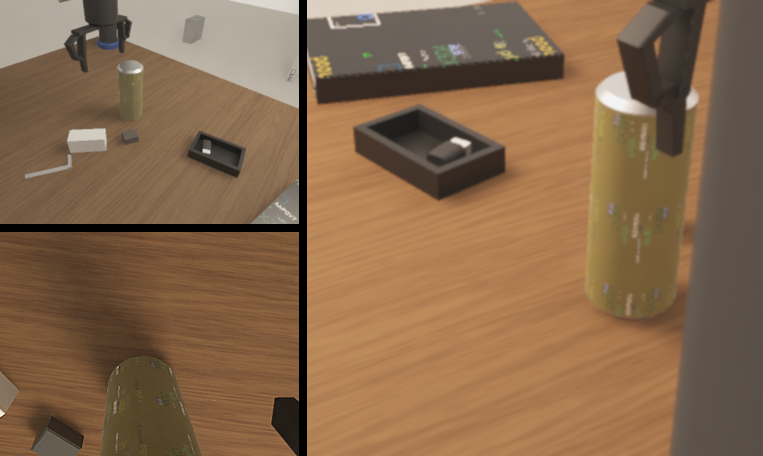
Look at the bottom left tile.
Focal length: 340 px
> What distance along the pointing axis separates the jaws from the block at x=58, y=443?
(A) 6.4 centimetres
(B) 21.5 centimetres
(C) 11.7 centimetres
C
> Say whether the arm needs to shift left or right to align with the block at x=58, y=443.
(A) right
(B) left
B
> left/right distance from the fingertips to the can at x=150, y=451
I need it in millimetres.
14 millimetres to the right
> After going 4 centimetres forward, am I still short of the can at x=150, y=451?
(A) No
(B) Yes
A
